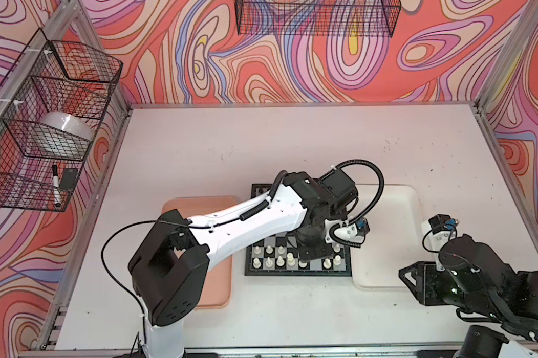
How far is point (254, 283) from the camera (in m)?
0.863
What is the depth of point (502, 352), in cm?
64.3
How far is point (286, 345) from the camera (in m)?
0.782
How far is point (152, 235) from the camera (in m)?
0.491
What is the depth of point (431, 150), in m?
1.132
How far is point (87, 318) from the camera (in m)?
0.822
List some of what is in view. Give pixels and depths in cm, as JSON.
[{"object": "white roll in basket", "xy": [62, 134], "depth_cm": 71.1}]
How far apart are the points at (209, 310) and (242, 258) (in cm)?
13.2
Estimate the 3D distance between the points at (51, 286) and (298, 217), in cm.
68.7
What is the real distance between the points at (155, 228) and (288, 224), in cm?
19.6
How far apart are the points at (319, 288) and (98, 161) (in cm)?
73.5
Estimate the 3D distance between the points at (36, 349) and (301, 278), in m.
0.599
